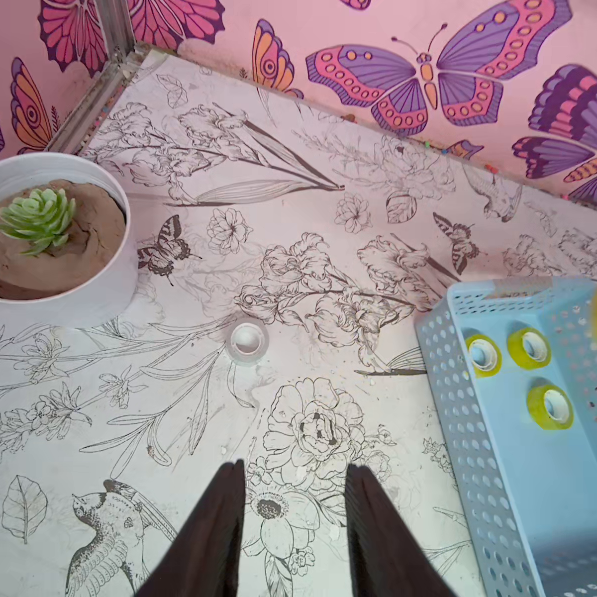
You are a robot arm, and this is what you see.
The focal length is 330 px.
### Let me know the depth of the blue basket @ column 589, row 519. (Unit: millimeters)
The depth is 370 millimeters.

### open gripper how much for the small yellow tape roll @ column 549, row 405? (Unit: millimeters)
Best guess: 54 millimeters.

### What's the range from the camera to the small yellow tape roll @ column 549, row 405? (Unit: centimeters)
I'd say 41.5 centimeters.

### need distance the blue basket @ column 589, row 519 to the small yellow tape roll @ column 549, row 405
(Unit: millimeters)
Close to 114 millimeters.

